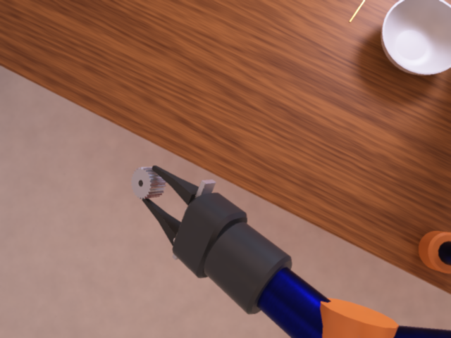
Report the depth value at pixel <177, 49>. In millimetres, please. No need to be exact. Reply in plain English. Its depth is about 614 millimeters.
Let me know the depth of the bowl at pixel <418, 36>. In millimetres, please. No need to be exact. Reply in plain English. Around 616 millimeters.
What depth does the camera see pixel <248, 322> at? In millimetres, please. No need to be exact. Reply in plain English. About 1179 millimeters from the camera.
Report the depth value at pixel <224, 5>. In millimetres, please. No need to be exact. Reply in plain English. Approximately 624 millimeters.
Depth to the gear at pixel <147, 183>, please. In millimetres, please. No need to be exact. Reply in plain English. Depth: 340 millimeters.
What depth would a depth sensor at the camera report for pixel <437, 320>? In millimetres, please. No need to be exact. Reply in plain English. Pixel <437, 320> sits about 1184 millimeters away.
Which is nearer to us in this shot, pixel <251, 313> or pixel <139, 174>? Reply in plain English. Pixel <251, 313>, it seems.
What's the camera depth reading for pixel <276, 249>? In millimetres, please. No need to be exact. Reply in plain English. Close to 262 millimeters.
